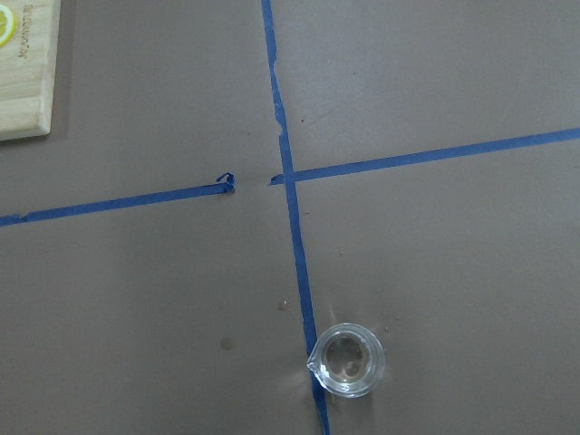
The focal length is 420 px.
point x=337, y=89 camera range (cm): 42
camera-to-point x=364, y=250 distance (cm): 37
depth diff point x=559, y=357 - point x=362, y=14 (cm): -11
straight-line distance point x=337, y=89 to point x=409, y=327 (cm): 24
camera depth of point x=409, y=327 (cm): 35
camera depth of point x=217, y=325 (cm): 37
